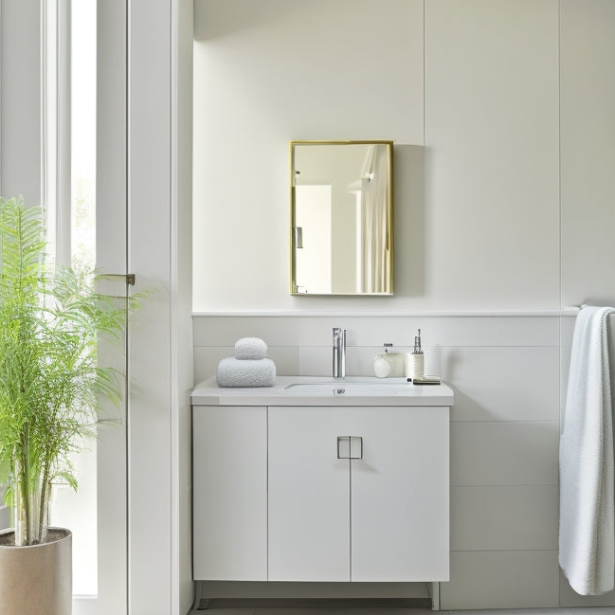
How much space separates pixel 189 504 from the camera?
2592mm

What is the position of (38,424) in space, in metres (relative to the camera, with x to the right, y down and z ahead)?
(-0.76, 0.33, 2.12)

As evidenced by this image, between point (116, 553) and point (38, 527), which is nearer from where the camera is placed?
point (38, 527)

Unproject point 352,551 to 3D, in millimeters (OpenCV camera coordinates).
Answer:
(154, 826, 2492)

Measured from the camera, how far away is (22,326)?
6.88ft

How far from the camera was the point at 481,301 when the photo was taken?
2873 mm

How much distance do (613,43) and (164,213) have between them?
71.7 inches

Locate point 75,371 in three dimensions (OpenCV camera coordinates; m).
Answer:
(-0.69, 0.19, 2.23)

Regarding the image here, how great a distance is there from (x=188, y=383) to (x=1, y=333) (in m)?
0.76

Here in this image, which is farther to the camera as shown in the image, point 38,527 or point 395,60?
point 395,60

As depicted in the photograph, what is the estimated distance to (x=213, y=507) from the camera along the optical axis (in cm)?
254

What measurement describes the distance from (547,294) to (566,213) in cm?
32

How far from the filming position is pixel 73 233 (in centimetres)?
261

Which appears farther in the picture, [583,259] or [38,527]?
[583,259]

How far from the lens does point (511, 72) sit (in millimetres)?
2875

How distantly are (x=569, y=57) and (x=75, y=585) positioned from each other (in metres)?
2.65

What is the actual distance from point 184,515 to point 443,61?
1.94 metres

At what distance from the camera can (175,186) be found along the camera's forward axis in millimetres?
2542

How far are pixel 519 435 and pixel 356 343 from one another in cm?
71

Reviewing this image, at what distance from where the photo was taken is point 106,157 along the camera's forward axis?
255 centimetres

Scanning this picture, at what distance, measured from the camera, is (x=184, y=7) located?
269cm
